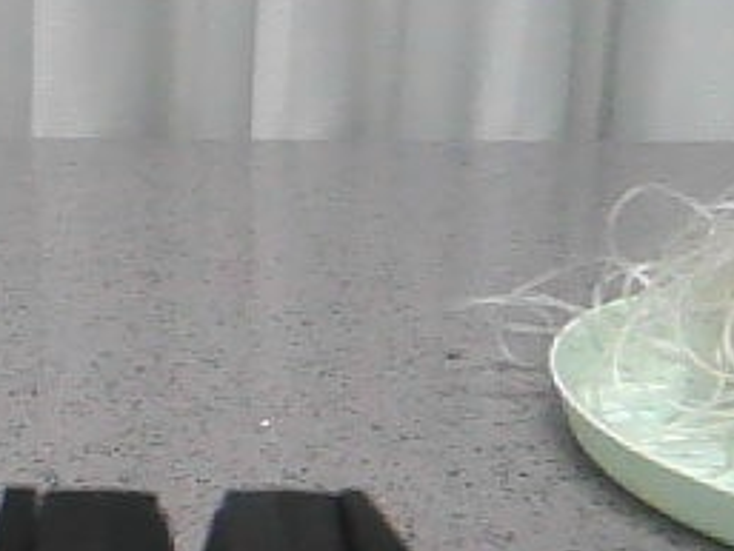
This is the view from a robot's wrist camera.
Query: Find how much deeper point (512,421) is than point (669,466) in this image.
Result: It's 72 millimetres farther away.
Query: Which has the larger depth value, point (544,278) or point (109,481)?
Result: Point (544,278) lies farther out.
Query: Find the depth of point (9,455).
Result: Roughly 390 millimetres from the viewpoint.
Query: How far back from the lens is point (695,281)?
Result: About 421 millimetres from the camera.
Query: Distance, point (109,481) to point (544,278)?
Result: Roughly 240 millimetres in a straight line.
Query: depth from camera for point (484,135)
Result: Maybe 818 millimetres.
